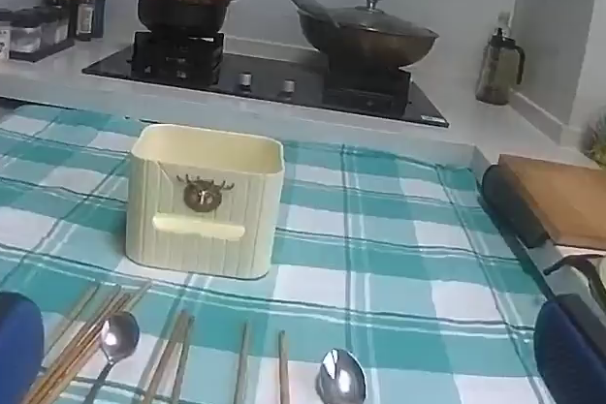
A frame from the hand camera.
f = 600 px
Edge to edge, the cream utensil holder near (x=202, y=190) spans 0.156 metres.
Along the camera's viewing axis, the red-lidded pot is 1.266 metres out.
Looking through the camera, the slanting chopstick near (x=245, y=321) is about 0.551 metres away.
